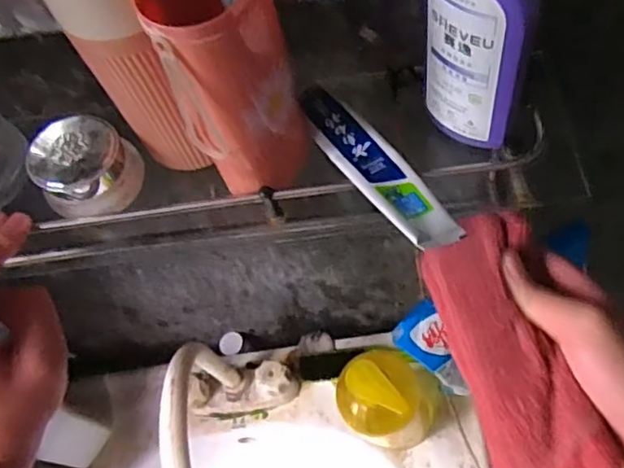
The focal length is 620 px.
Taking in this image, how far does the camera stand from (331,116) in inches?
15.40

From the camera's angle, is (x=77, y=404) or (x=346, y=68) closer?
(x=346, y=68)

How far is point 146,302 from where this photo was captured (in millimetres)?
739

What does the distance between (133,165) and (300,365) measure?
466mm

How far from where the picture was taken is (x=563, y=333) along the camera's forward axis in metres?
0.344

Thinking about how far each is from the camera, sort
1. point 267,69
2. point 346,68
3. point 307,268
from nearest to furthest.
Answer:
1. point 267,69
2. point 346,68
3. point 307,268

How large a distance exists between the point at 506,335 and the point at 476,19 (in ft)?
0.585

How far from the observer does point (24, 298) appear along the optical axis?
37.3 centimetres

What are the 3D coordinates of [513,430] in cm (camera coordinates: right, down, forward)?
(11.3, 10.9, 33.8)

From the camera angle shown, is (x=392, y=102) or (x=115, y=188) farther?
(x=392, y=102)

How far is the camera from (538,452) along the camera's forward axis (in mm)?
334

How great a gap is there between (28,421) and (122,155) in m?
0.159

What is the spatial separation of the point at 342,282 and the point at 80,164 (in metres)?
0.413

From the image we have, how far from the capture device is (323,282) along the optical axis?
29.04 inches

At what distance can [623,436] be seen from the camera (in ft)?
1.069

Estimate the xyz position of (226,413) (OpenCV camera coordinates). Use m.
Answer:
(-0.101, 0.220, 0.792)

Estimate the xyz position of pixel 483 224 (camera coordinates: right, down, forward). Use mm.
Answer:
(107, -6, 378)

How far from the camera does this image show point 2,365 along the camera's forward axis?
361 millimetres

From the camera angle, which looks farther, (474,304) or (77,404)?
(77,404)

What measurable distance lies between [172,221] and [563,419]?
300 mm

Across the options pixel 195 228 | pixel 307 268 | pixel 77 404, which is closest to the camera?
pixel 195 228

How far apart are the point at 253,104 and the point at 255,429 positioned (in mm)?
574

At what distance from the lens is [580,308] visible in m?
0.344
